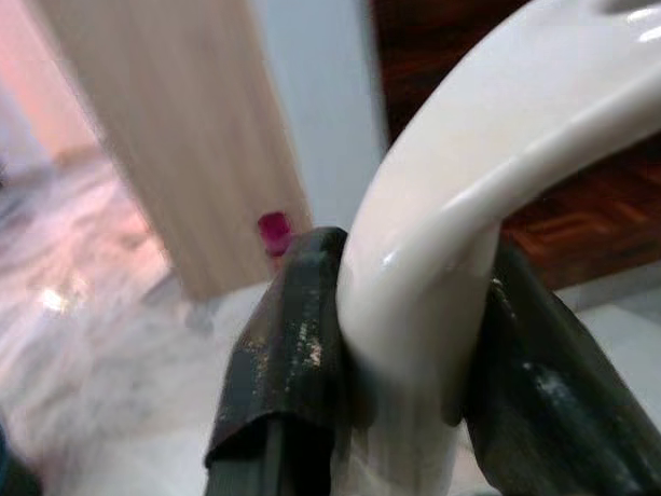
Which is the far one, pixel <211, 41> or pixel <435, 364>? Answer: pixel <211, 41>
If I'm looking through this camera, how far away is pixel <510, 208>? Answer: approximately 2.4 inches
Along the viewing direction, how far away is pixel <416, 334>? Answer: approximately 2.2 inches
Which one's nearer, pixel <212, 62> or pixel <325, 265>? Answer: pixel <325, 265>
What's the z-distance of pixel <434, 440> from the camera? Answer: approximately 2.9 inches
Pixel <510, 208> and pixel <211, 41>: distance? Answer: approximately 39.4 inches
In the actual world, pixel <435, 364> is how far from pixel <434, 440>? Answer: approximately 0.8 inches
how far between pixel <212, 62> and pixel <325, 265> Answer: approximately 39.1 inches
